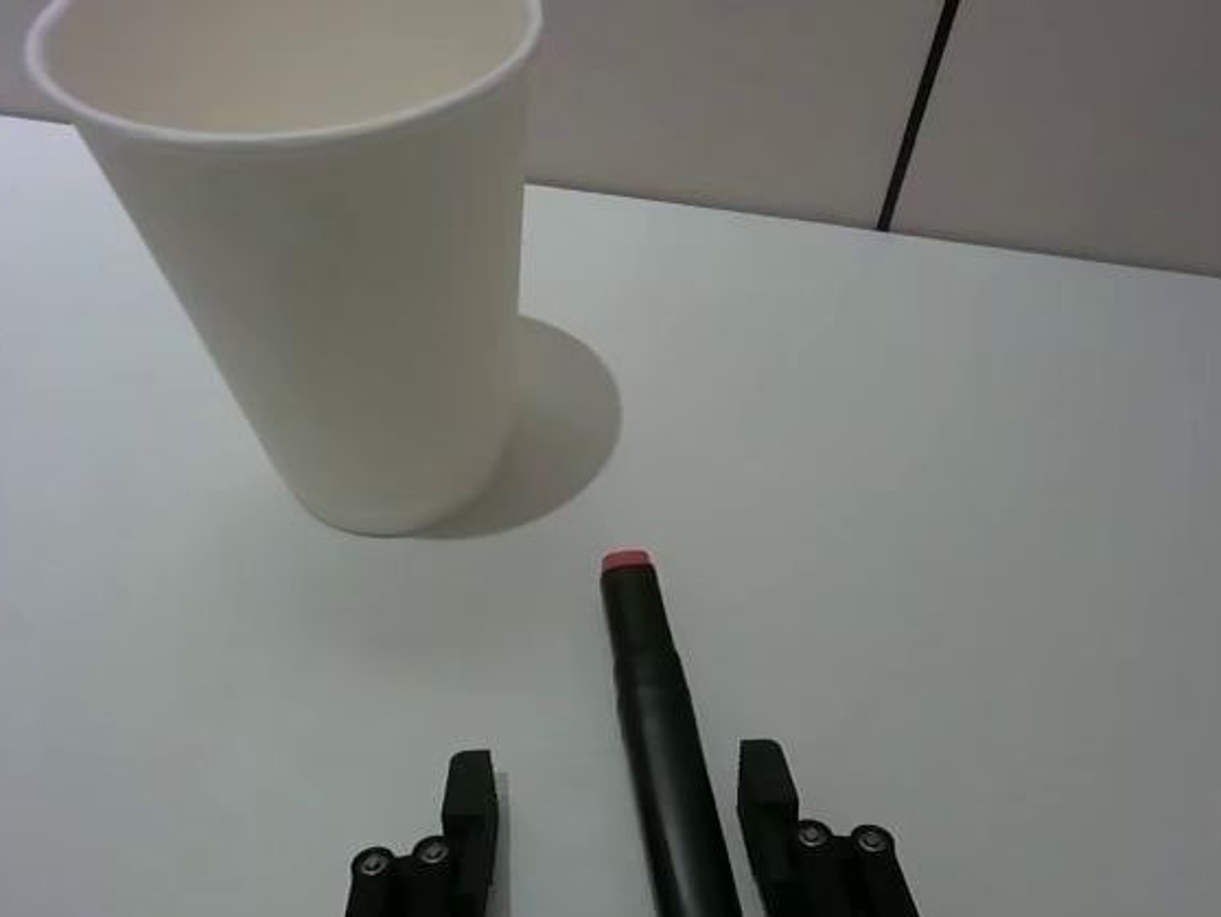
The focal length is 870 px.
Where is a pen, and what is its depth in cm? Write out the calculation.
Pixel: (661, 734)
Edges: (630, 768), (703, 752)
Size in the image = √((703 − 630)² + (768 − 752)²) = 75 px
True size ≈ 1.6 cm
Depth = focal length × true size / size in the image = 870 × 1.6 / 75 = 18.6 cm
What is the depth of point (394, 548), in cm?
23.2
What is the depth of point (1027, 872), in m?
0.190
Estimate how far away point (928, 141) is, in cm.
30.5
